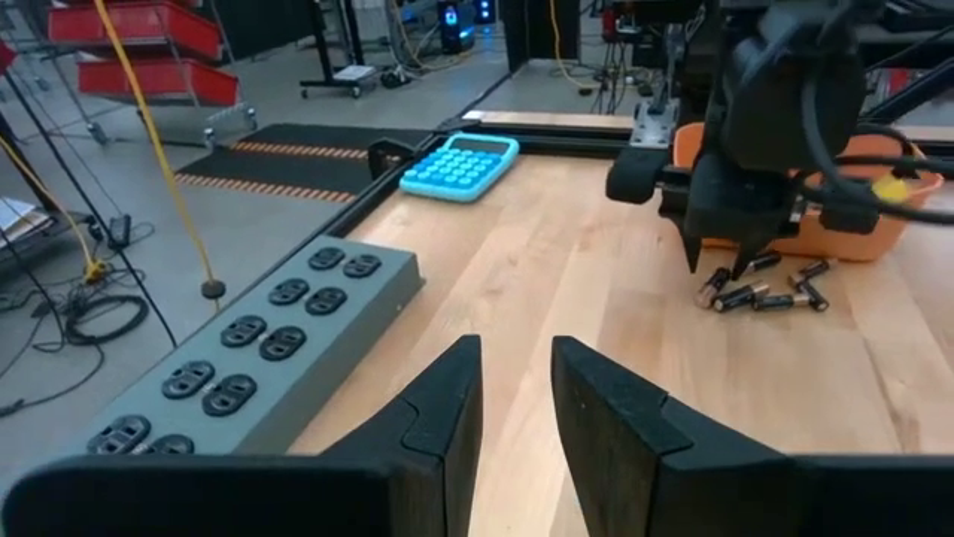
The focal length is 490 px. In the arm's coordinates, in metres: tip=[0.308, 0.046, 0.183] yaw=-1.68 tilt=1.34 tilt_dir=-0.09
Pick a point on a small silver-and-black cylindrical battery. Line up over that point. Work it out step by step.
Small silver-and-black cylindrical battery: pixel (720, 276)
Where the gripper would land: below the picture
Gap right in the picture ≈ 0.181 m
Gap up in the picture ≈ 0.266 m
Picture right, in the arm's axes = (cos(yaw), sin(yaw)) = (cos(-1.68), sin(-1.68)) = (-0.109, -0.994)
Picture up, in the arm's axes = (-sin(yaw), cos(yaw)) = (0.994, -0.109)
Move = gap right × picture right + gap up × picture up = 0.181 × (-0.109, -0.994) + 0.266 × (0.994, -0.109) = (0.245, -0.209) m
Goal = tip + move = (0.308, 0.046) + (0.245, -0.209) = (0.553, -0.163) m
Length of the move = √(0.245² + (-0.209)²) = 0.322 m
Already lined up (within 0.02 m)? 0.322 ≥ 0.02, so no
